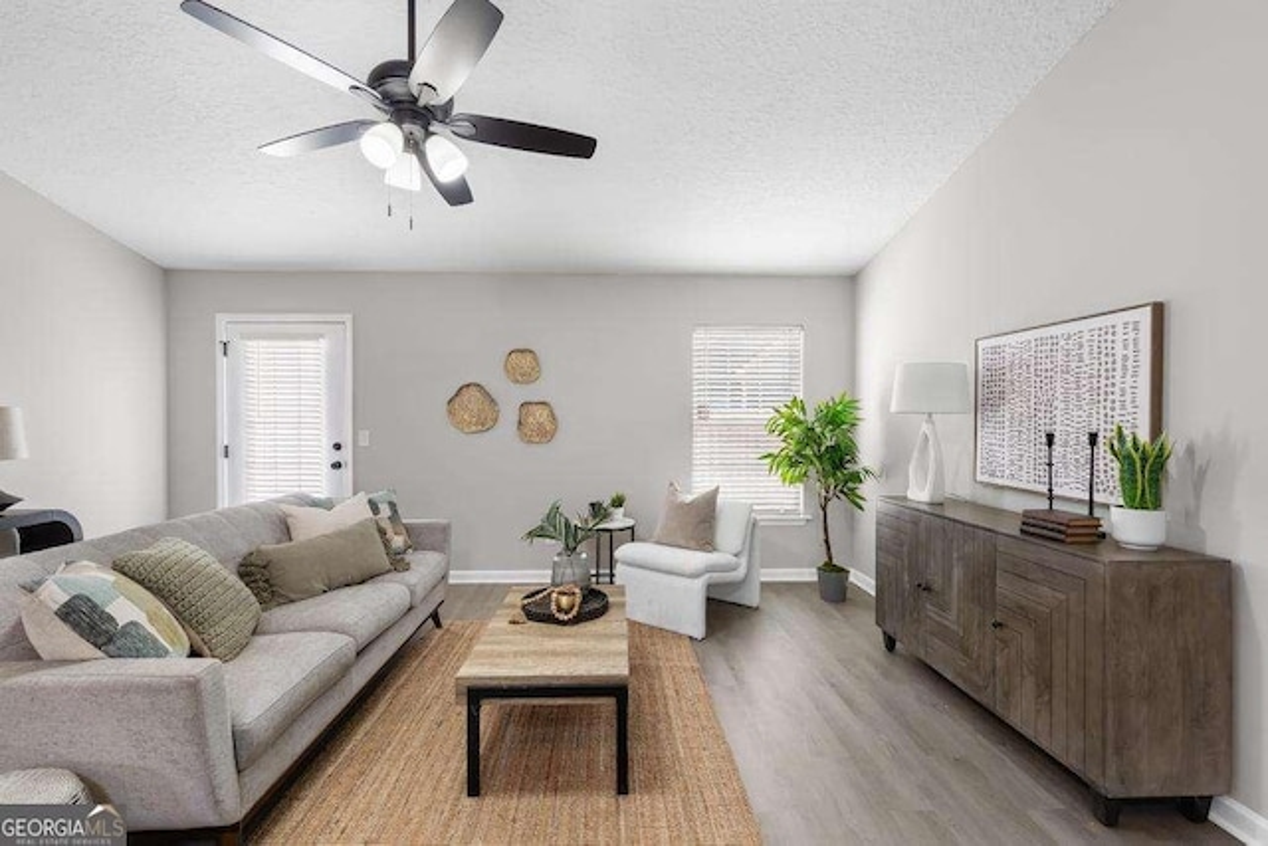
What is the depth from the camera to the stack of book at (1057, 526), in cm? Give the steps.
Opposite edges: (1020, 521), (1104, 535)
Real span across the line of sight ≈ 32.6 cm
Span in the image = √((1104 − 1020)² + (535 − 521)²) = 85 px
Focal length ≈ 570 px
Distance = focal length × real span ÷ span in the image = 570 × 32.6 ÷ 85 = 218.6 cm
